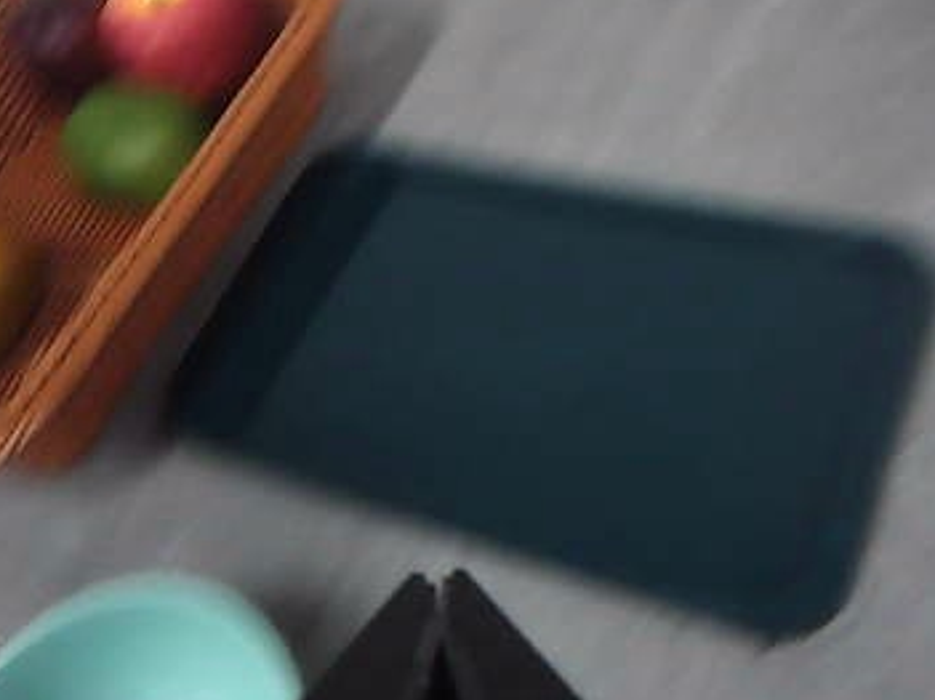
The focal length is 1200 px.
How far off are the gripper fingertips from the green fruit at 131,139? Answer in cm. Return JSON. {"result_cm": 41.6}
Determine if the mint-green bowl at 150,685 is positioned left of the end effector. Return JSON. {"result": true}
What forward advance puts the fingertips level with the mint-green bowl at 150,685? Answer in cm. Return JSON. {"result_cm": 22.5}
